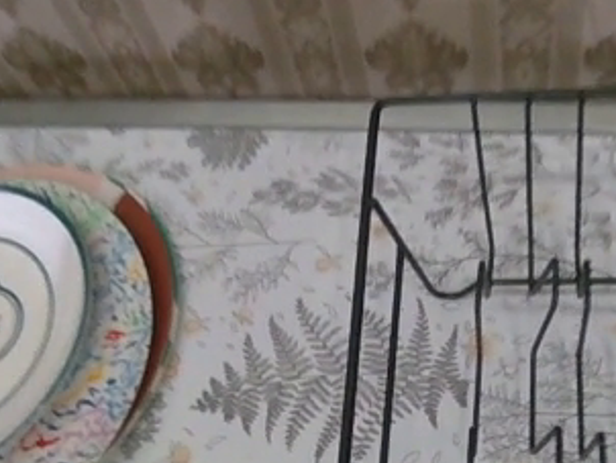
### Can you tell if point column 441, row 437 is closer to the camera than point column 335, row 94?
Yes.

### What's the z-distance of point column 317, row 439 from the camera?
438 millimeters.

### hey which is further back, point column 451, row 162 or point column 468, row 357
Point column 451, row 162.

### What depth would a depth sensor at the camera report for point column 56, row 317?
488 millimeters.

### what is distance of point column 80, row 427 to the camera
455 millimeters.

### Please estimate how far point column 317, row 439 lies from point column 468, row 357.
96 millimeters.

